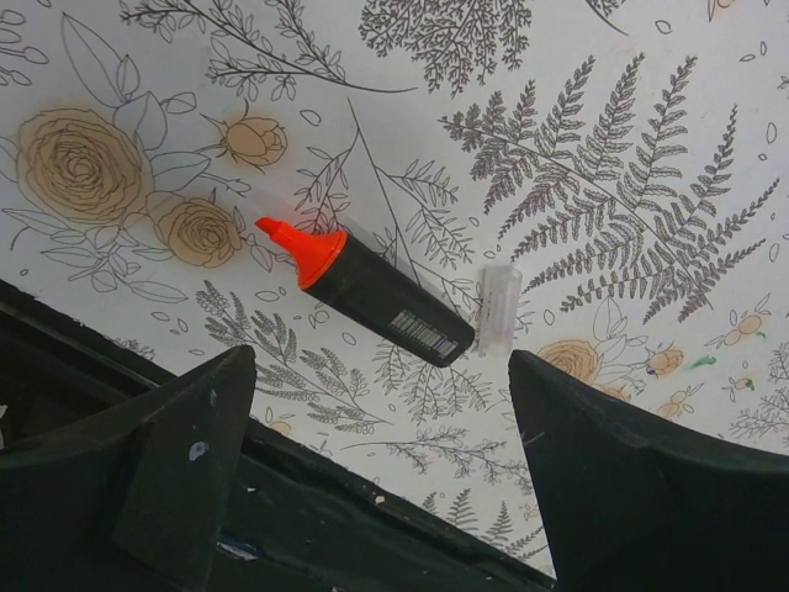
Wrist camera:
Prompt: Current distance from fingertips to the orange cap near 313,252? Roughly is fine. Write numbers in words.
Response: Five centimetres.

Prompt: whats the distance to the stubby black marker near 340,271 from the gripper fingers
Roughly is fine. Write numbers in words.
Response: Four centimetres.

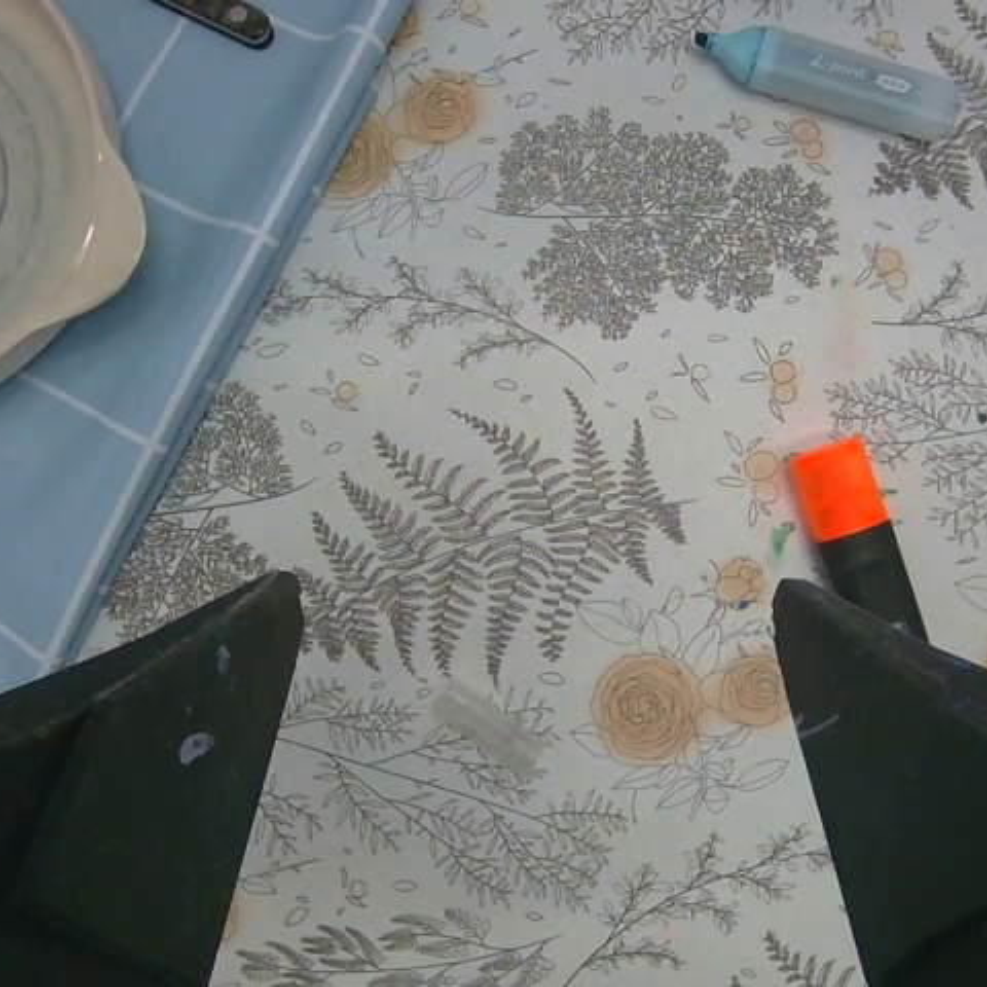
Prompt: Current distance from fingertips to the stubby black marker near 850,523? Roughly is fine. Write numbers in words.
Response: Seventeen centimetres.

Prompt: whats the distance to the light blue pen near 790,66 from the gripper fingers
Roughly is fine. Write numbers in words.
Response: Twenty-five centimetres.

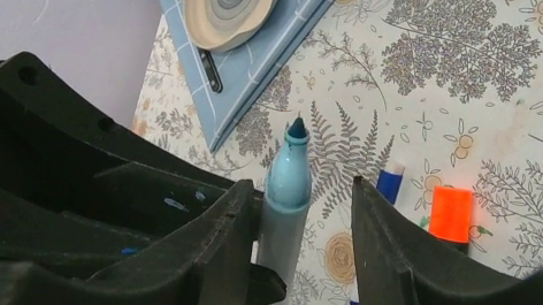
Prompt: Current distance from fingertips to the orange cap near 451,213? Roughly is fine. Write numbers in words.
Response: Sixteen centimetres.

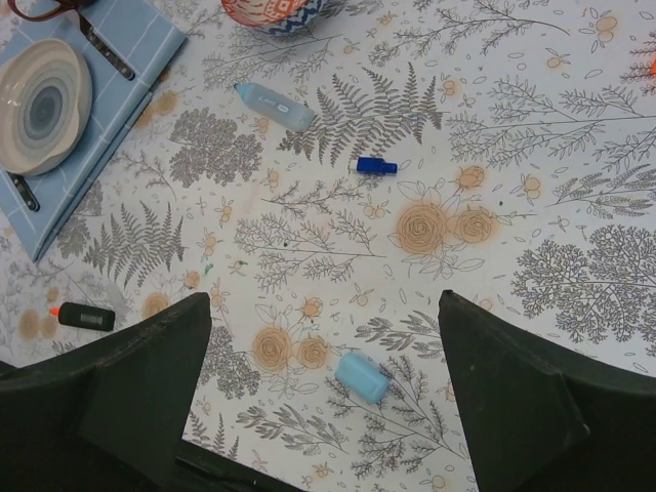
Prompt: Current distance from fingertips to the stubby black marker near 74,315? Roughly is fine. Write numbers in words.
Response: Forty-two centimetres.

